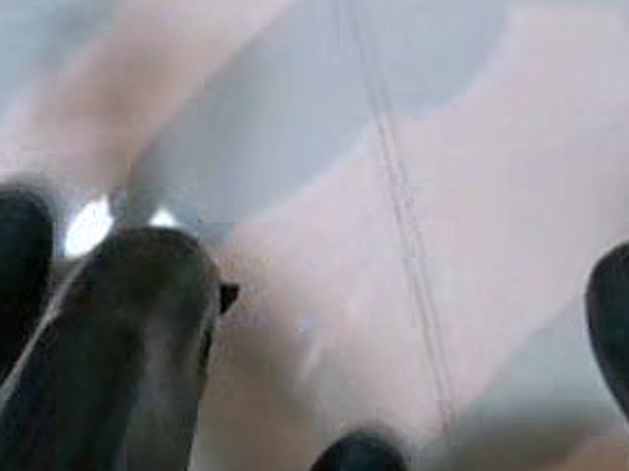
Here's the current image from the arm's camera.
The distance between the camera and pixel (292, 369) comes out to 67.3 cm.
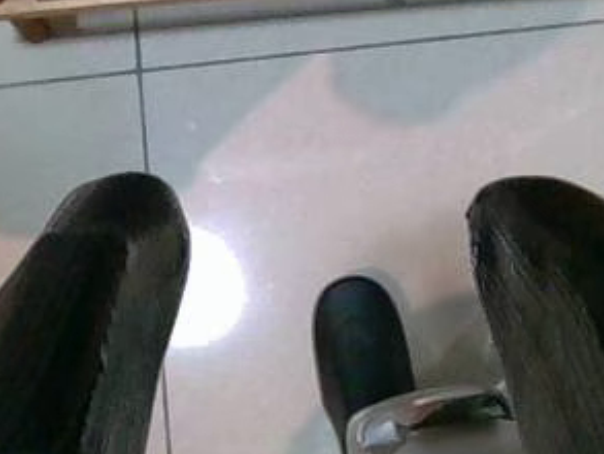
The distance between the camera and pixel (89, 386) comes out to 6.5 cm.
